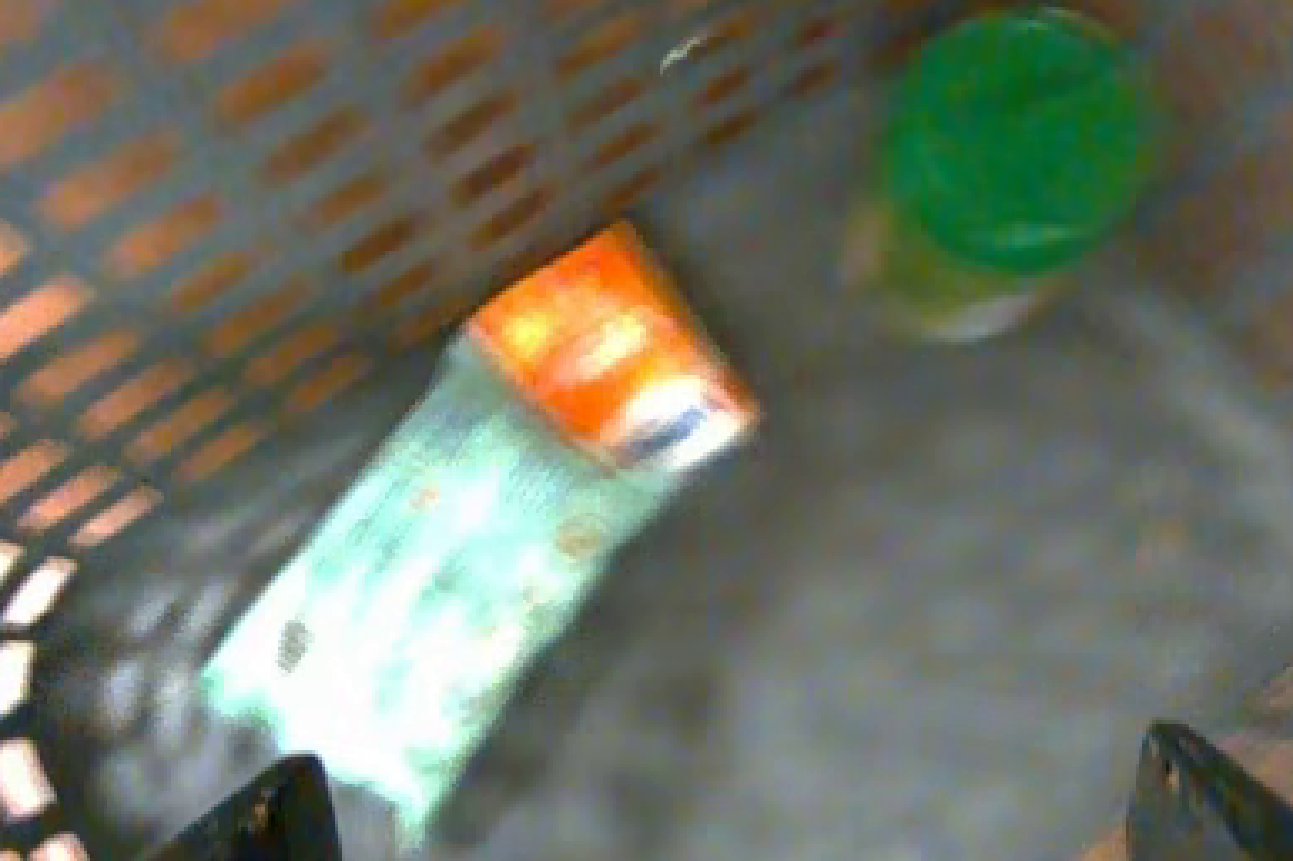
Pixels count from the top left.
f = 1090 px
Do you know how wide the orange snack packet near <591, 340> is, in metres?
about 0.052 metres

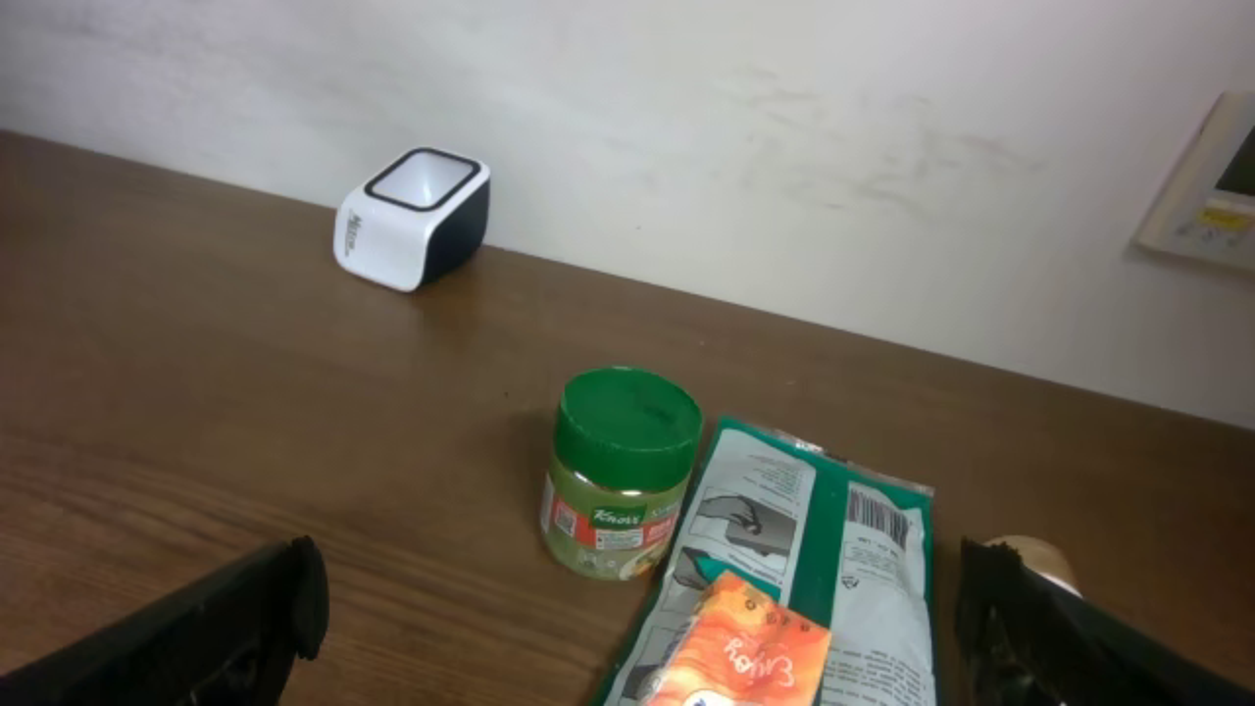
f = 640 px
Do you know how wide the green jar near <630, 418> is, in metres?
about 0.060 metres

